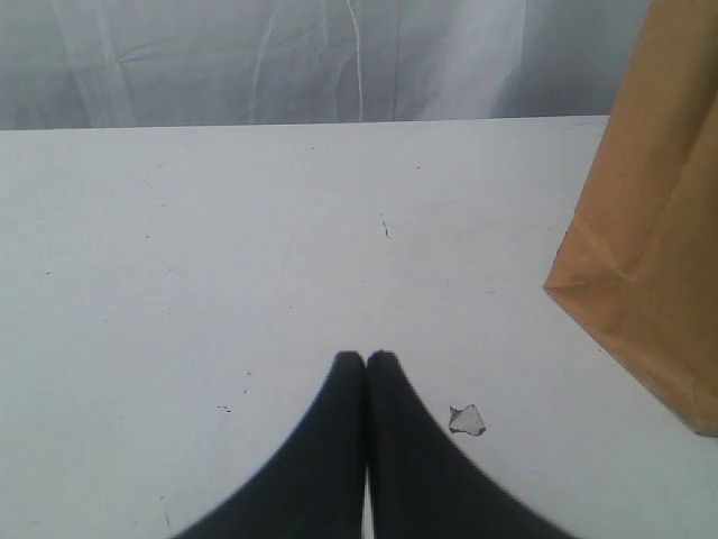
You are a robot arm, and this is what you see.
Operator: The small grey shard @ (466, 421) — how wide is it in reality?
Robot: Around 1.9 centimeters across.
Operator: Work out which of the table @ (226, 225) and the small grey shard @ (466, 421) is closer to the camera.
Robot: The closer one is the small grey shard.
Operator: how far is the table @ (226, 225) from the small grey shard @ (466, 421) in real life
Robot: approx 28.3 centimeters
